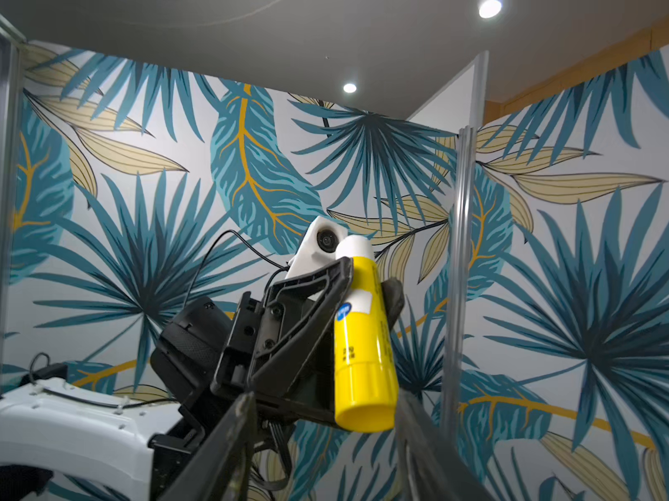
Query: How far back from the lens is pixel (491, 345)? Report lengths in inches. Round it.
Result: 28 inches.
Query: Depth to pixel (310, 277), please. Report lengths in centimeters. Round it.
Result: 16 centimeters.
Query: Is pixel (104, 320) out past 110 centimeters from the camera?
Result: No.
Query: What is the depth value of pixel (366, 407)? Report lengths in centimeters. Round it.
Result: 10 centimeters.
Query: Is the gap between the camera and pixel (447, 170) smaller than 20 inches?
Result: No.
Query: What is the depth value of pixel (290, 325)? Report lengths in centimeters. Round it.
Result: 17 centimeters.
